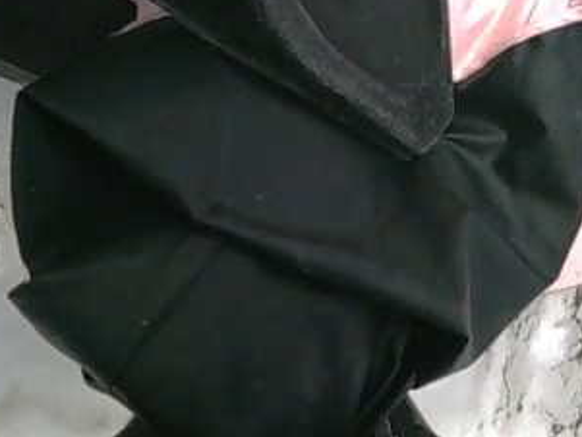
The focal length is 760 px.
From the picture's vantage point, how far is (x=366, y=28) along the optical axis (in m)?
0.09

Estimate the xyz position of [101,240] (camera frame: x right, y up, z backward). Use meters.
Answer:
(-0.025, -0.003, -0.101)

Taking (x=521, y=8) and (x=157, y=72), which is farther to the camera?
(x=521, y=8)

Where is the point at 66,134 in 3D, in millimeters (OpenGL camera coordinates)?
(-28, 10, -98)

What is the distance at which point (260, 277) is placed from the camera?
10.3cm

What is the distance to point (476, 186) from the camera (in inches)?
4.48

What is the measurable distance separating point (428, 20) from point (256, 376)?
54 mm

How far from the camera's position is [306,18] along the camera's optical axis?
3.11 inches

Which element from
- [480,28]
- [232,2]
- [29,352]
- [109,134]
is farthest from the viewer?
[29,352]

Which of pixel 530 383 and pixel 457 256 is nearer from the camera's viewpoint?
pixel 457 256

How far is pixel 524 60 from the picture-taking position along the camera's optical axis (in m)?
0.12

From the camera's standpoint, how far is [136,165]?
0.10 meters

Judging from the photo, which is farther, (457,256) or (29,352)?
(29,352)

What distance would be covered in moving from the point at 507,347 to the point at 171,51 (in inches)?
3.96

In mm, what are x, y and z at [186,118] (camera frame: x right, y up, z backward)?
(-13, 12, -98)

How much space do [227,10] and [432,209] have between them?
0.05 metres

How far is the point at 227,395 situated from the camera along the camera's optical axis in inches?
4.04

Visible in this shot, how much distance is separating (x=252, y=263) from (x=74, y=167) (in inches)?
1.03

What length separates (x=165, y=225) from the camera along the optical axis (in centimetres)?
10.1

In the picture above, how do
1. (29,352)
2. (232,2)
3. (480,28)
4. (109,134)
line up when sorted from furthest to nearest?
(29,352) → (480,28) → (109,134) → (232,2)

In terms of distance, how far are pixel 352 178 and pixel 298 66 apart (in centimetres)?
2.4

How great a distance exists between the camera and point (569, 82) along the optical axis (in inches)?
4.74

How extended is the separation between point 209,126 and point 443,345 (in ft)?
0.15
